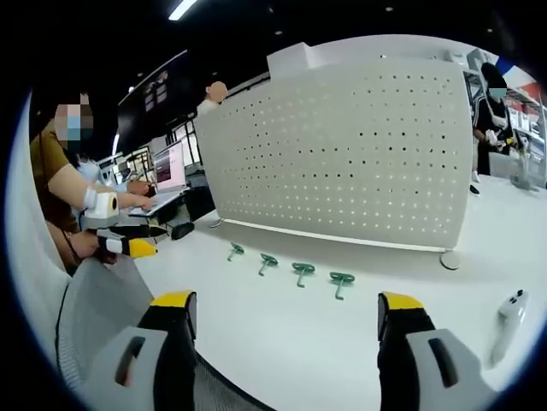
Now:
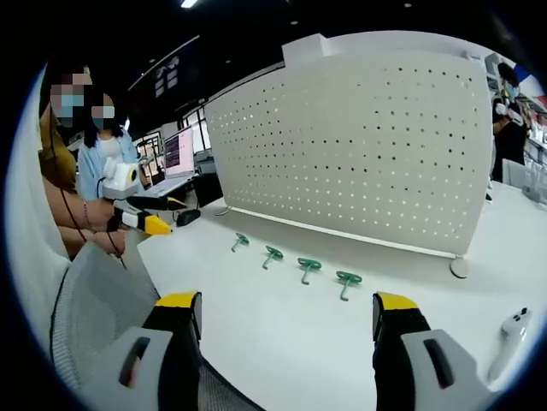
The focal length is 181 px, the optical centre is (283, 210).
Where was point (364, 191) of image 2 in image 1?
[351, 195]
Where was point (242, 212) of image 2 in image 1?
[235, 223]
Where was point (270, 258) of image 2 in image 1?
[265, 265]
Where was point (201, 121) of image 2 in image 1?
[189, 134]
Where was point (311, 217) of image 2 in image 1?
[302, 223]
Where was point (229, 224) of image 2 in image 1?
[223, 235]
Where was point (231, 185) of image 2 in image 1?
[223, 197]
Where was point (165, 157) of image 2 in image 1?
[156, 171]
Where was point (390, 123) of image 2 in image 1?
[373, 129]
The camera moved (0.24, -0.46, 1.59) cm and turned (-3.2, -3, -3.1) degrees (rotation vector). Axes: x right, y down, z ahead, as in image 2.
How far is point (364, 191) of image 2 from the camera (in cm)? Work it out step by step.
Match in image 1: (351, 195)
Lens distortion: too large to triangulate
Estimated depth ≈ 31.5 cm
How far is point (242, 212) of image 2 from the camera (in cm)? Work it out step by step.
Match in image 1: (235, 223)
Lens distortion: small
Corrected for the turn = (235, 223) rotated by (3.2, 3, 3.1) degrees = (245, 210)
Disparity in x = 245 − 242 = 3 px, too small to triangulate
Estimated depth ≈ 58.5 cm
